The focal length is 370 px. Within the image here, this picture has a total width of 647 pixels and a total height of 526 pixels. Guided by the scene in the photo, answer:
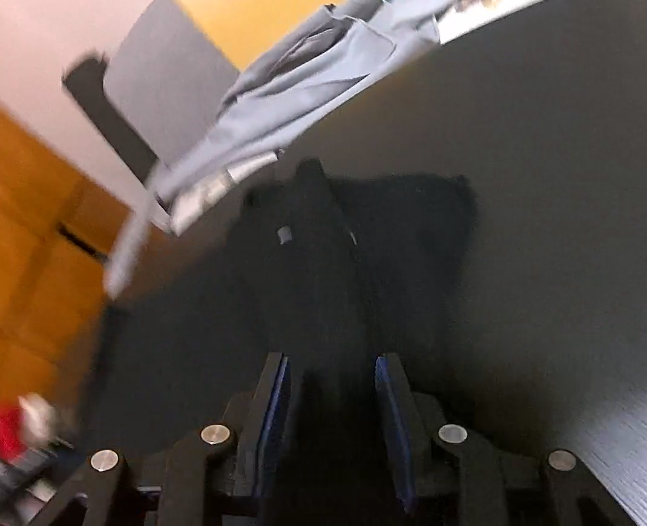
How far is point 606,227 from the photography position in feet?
0.396

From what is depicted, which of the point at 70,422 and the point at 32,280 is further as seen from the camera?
the point at 32,280

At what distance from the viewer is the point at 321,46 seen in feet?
2.194

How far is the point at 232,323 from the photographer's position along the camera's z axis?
0.804 feet

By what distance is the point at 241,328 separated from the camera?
0.233 metres

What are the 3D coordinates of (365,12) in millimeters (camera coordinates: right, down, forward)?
(87, -531, 657)

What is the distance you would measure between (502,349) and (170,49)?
100.0cm

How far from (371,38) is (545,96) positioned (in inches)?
19.75

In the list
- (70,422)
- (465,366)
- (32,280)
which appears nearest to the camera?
(465,366)

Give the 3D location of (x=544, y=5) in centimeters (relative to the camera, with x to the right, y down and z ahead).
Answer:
(19.2, -22.5, 22.4)

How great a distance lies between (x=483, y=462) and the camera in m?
0.066

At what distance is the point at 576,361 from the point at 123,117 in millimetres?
1242

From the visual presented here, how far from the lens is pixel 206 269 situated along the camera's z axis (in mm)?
325

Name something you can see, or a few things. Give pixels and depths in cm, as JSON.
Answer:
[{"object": "table", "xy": [641, 202], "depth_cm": 11.3}]

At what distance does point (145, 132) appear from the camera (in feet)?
3.120

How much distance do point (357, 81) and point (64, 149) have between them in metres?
1.344

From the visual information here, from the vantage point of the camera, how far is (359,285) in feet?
0.593

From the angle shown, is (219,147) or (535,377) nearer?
(535,377)
